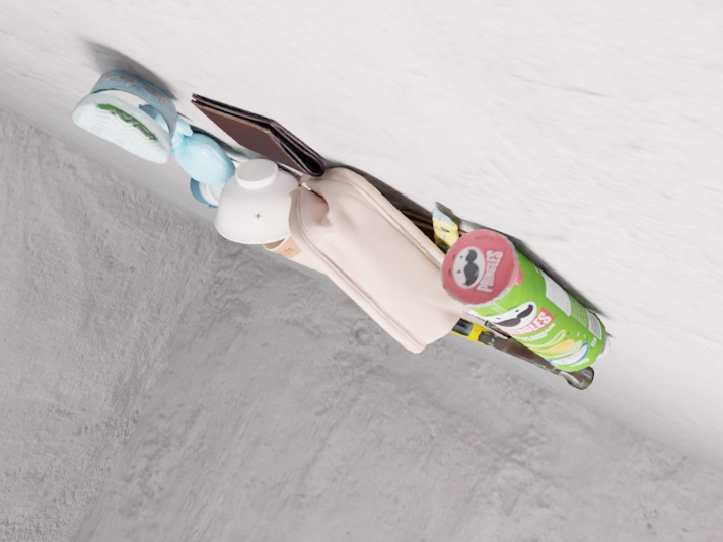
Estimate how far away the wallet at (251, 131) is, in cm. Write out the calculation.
Edges: (192, 100), (326, 167)
True size parallel to the image plane: about 14.7 cm
Size in pixels = sqrt((326 - 192)^2 + (167 - 100)^2) = 150 px
Focal length: about 930 px
Depth = focal length * true size / size in pixels = 930 * 14.7 / 150 = 91.1 cm
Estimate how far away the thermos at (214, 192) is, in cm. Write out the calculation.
Edges: (190, 179), (229, 179)
True size parallel to the image plane: about 5.6 cm
Size in pixels = 229 - 190 = 39 px
Depth = focal length * true size / size in pixels = 930 * 5.6 / 39 = 133.5 cm
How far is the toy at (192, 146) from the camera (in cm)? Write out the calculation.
Edges: (144, 105), (221, 187)
True size parallel to the image plane: about 14.0 cm
Size in pixels = sqrt((221 - 144)^2 + (187 - 105)^2) = 112 px
Depth = focal length * true size / size in pixels = 930 * 14.0 / 112 = 116.2 cm
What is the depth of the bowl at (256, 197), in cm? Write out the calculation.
Edges: (255, 158), (255, 245)
True size parallel to the image plane: about 10.1 cm
Size in pixels = 245 - 158 = 87 px
Depth = focal length * true size / size in pixels = 930 * 10.1 / 87 = 108.0 cm
